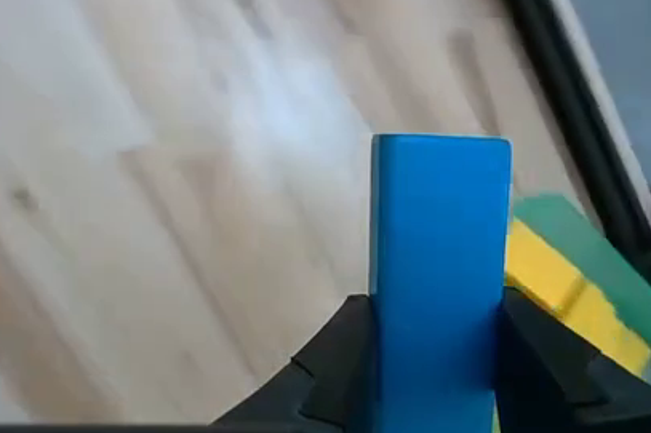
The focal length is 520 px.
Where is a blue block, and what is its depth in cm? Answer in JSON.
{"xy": [440, 174], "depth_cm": 9.3}
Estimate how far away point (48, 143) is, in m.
0.271
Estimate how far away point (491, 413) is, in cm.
8.5
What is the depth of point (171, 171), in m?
0.287
